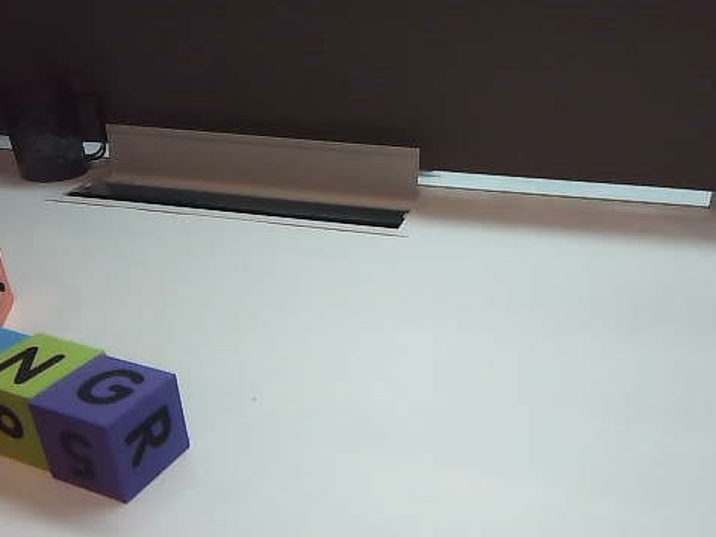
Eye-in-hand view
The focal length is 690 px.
the purple block at (109, 421) est. width: 7.7 centimeters
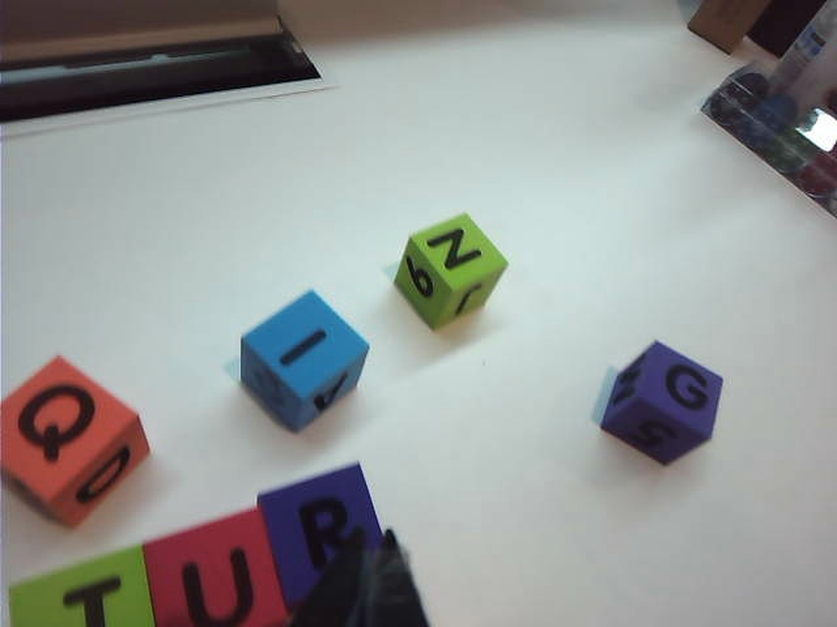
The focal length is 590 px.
the lime green block at (451, 267) est. width: 6.8 centimeters
